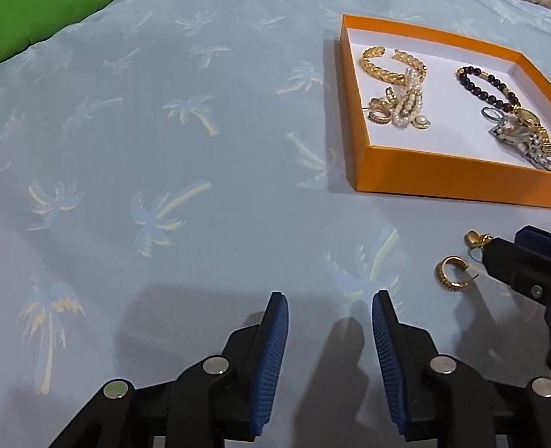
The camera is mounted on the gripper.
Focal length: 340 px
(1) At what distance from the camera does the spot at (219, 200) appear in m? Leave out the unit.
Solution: 0.176
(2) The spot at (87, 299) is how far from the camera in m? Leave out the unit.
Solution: 0.140
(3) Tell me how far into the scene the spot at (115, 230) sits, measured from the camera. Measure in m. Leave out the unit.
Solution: 0.163
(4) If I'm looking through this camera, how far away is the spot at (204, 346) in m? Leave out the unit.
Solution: 0.130
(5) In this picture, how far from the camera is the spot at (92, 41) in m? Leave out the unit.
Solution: 0.309
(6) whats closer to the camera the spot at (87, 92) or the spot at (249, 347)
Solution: spot at (249, 347)
